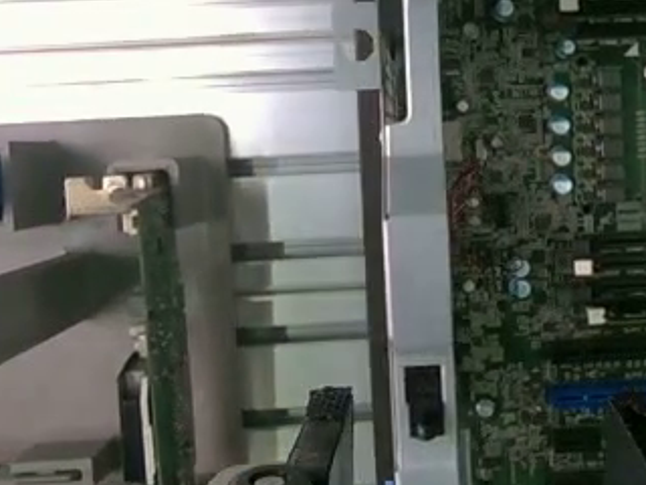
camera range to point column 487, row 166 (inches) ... 13.7
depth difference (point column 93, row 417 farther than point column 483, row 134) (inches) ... 2.0
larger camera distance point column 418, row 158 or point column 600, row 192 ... point column 600, row 192
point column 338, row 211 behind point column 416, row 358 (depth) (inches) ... 6.6
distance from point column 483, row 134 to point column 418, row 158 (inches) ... 5.5
